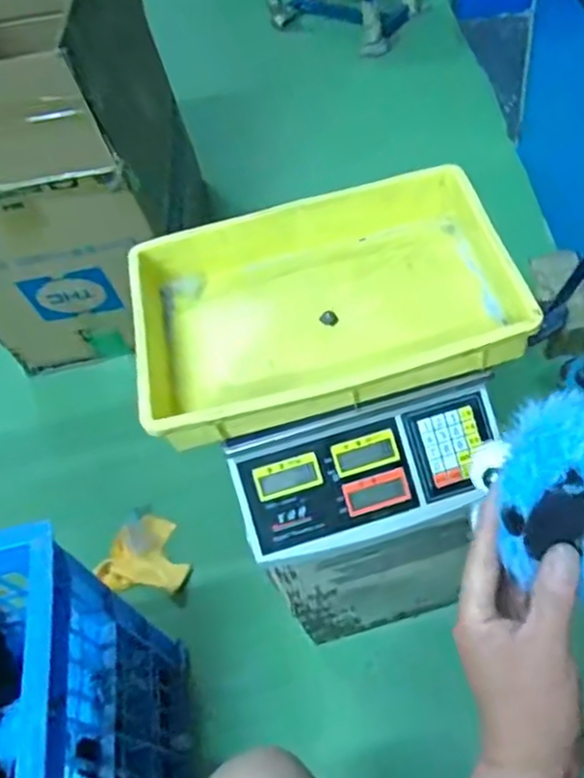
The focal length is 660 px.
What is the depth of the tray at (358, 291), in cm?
67.4
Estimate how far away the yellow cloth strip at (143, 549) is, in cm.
106.4
